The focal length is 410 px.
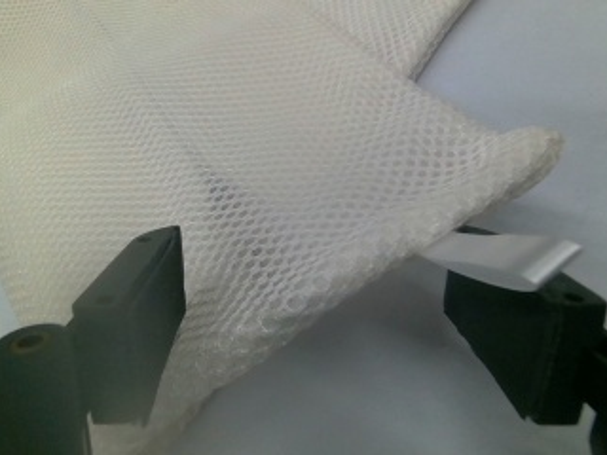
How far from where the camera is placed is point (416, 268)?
5.25 inches

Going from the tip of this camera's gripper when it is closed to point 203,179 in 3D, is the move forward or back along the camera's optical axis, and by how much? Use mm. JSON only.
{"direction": "forward", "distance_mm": 30}

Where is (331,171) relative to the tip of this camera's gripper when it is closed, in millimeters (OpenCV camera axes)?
(6, -23, 11)

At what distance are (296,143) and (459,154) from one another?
0.183ft

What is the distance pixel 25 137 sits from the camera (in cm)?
19.4

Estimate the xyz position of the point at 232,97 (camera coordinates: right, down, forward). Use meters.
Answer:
(-0.029, -0.053, 0.167)

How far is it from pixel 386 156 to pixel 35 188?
5.88 inches

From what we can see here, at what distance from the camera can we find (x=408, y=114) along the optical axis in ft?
0.408

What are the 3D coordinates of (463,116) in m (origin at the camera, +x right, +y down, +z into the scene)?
(0.044, -0.031, 0.116)

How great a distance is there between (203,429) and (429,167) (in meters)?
0.099

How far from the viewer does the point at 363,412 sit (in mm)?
117

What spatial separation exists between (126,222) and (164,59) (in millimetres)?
93

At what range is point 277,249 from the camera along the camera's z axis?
11.0 cm

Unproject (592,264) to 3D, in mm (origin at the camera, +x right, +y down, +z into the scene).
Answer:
(82, 10, 121)

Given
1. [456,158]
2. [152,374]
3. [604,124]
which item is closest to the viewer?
[152,374]

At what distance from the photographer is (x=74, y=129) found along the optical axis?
0.185 meters

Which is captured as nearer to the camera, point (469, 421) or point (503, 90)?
point (469, 421)

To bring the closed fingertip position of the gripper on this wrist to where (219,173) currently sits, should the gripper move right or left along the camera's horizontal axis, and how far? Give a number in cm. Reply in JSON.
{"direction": "left", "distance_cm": 3.1}

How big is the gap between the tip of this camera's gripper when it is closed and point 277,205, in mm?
18

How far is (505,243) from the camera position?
7.5 centimetres

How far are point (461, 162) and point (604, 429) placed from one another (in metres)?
0.059

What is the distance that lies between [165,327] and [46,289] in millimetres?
85

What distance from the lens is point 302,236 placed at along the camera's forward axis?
4.34 inches

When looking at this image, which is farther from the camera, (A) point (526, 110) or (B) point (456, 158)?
(A) point (526, 110)

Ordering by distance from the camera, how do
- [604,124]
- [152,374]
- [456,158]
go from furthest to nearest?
[604,124] → [456,158] → [152,374]

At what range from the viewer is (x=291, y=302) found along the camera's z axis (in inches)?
3.71
